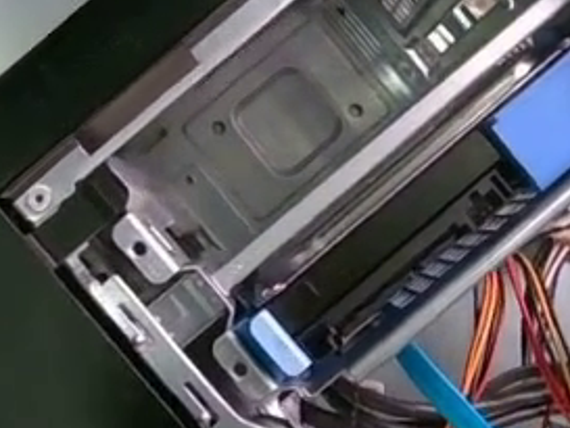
how far away is the disk at [416, 255] from the camera in this shot
A. 0.09 m
B. 0.02 m
C. 0.20 m
D. 0.04 m
Answer:
C
Estimate how far from the lens the spot at [502, 289] is.
A. 0.14 m
B. 0.31 m
C. 0.67 m
Answer:
B
What is the true 3D distance from the spot at [19, 366] to the disk at [416, 255]?
A. 0.62 m
B. 0.18 m
C. 0.33 m
D. 0.09 m
Answer:
D
The spot at [30, 157] is how far from the camera?
A. 0.28 m
B. 0.17 m
Answer:
B
Range to the spot at [19, 366]?
A. 0.18 m
B. 0.31 m
Answer:
A
Say whether the spot at [441, 360] is located less than 0.2 m from the camera that shot this.
A. Yes
B. No
Answer:
B
